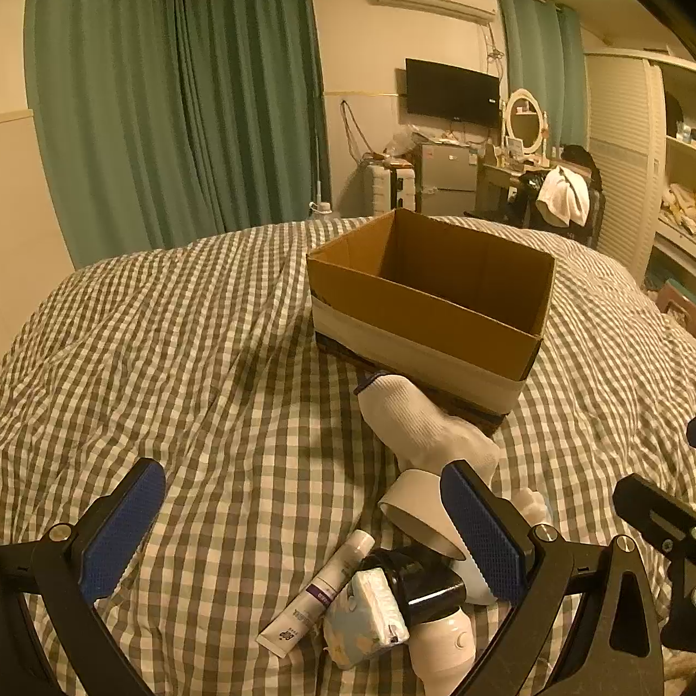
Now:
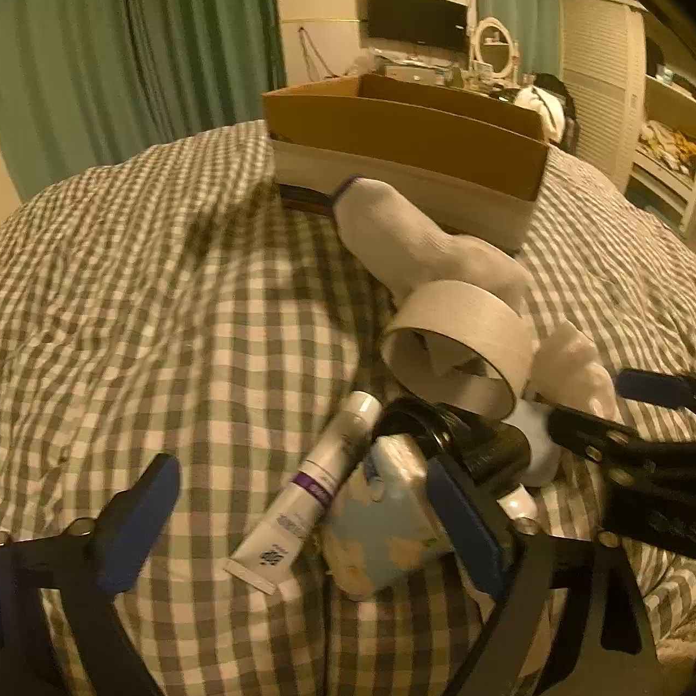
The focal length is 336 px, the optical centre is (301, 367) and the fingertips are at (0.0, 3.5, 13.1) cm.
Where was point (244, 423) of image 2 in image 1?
[278, 553]
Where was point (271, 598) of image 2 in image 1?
[283, 661]
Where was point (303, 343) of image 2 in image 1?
[324, 496]
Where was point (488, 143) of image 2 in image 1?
[490, 337]
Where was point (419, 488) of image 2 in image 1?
[377, 607]
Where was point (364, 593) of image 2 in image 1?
[346, 665]
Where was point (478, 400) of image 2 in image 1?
[444, 548]
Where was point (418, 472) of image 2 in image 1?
[379, 596]
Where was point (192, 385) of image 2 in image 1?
[242, 520]
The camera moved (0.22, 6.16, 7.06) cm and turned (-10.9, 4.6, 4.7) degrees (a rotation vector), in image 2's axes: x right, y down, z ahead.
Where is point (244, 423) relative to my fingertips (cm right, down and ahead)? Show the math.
In image 1: (278, 553)
Lens distortion: too large to triangulate
Depth ≈ 15.0 cm
Right of the camera = (x - centre x) · depth / focal length = (244 - 301) · 15.0 / 336 = -2.5 cm
Down from the camera = (y - centre y) · depth / focal length = (423 - 367) · 15.0 / 336 = 2.5 cm
Offset = (right, down, depth) - fingertips = (-2.5, 2.5, 15.0) - (0.0, 3.5, 13.1) = (-2.5, -1.0, 1.9) cm
Between the fingers? no
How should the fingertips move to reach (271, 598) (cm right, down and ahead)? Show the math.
In image 1: (283, 661)
Lens distortion: too large to triangulate
Depth ≈ 13.0 cm
Right of the camera ≈ -1.4 cm
Down from the camera ≈ 10.9 cm
Offset = (right, down, depth) - fingertips = (-1.4, 10.9, 13.0) - (0.0, 3.5, 13.1) = (-1.4, 7.4, -0.1) cm
Between the fingers? no
